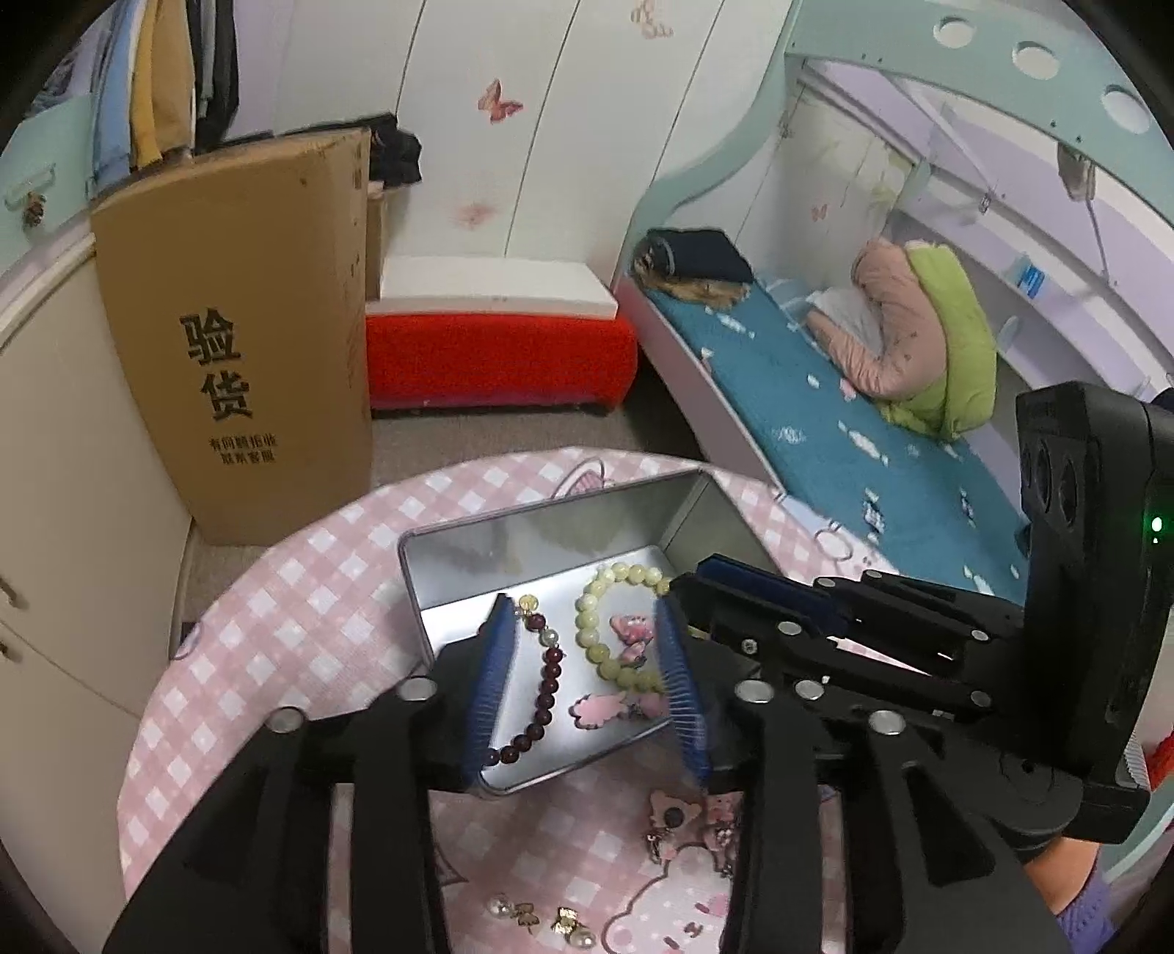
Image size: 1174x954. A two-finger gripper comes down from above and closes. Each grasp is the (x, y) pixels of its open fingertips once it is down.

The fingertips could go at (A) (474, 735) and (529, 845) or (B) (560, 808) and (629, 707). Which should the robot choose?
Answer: A

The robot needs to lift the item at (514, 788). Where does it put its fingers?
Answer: [[566, 732], [595, 793]]

